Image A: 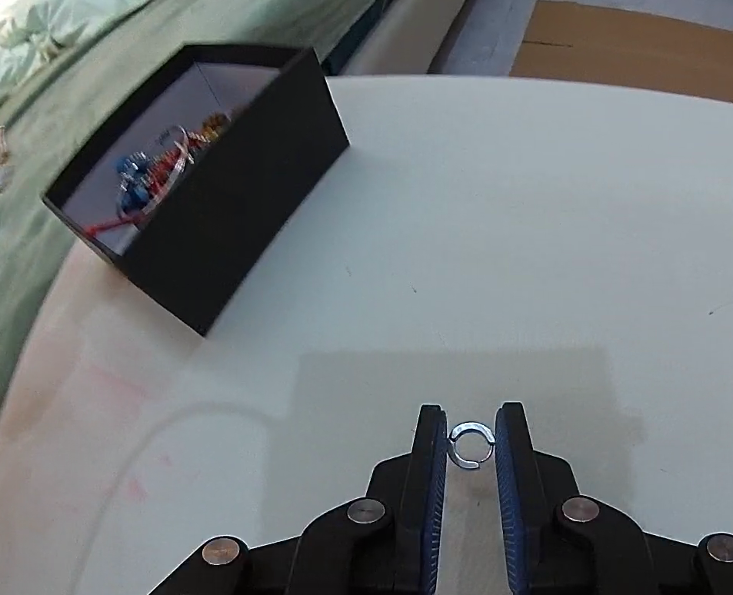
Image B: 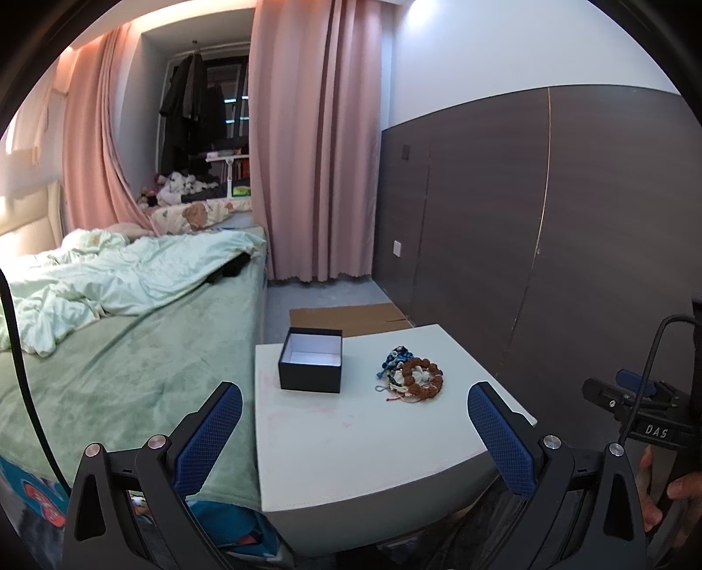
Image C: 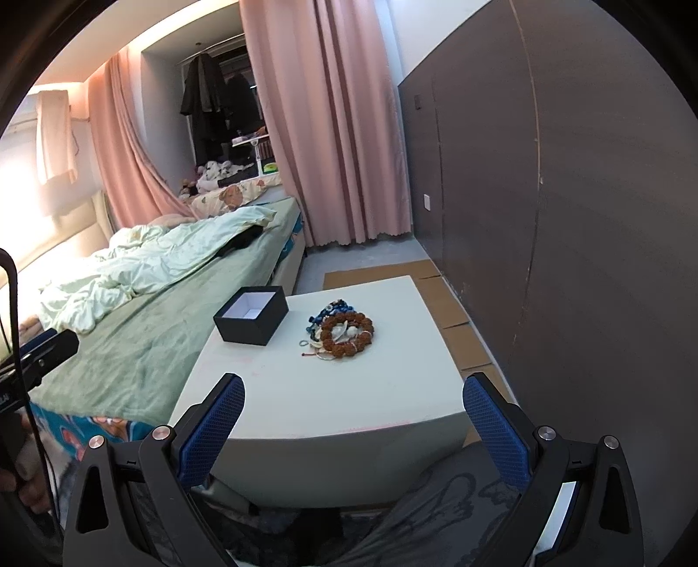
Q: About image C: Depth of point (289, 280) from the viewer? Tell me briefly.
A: Maybe 128.5 centimetres.
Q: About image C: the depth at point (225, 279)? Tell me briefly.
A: Looks like 75.4 centimetres.
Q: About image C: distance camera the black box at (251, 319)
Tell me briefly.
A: Maybe 43.3 centimetres.
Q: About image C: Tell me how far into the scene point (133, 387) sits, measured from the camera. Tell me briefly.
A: It's 38.2 centimetres away.
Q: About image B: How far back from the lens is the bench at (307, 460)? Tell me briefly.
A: Approximately 31.3 centimetres.
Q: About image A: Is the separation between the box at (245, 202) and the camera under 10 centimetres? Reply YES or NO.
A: NO
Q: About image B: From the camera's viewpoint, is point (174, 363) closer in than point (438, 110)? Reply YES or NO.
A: YES
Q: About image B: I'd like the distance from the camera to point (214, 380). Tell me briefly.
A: Looks like 43.4 centimetres.
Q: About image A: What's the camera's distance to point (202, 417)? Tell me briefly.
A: About 17.4 centimetres.
